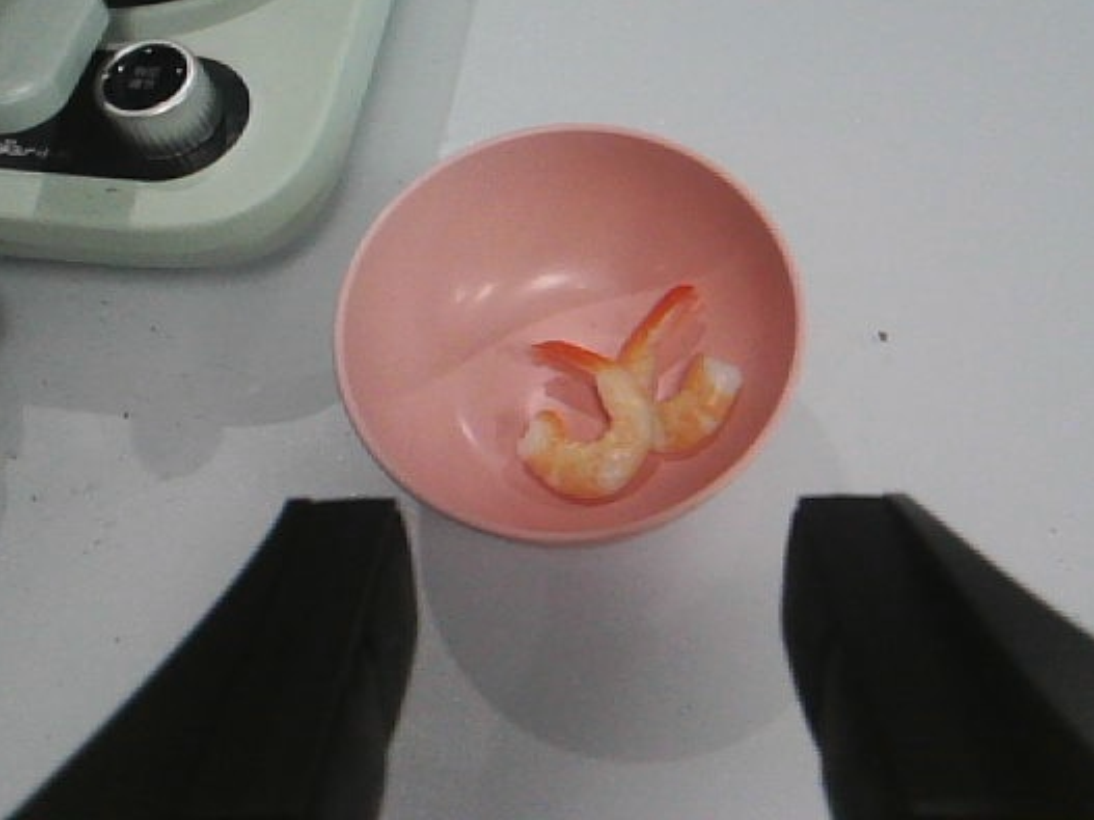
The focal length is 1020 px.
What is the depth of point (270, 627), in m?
0.090
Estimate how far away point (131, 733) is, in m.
0.079
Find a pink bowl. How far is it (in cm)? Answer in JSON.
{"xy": [547, 233], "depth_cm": 34.4}
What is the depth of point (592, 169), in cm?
33.2
